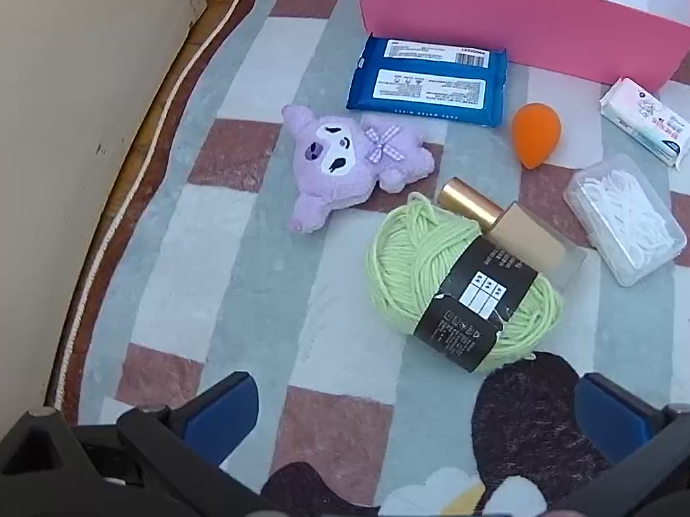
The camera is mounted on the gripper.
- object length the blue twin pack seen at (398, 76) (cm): 12.5
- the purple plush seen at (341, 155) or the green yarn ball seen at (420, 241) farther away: purple plush
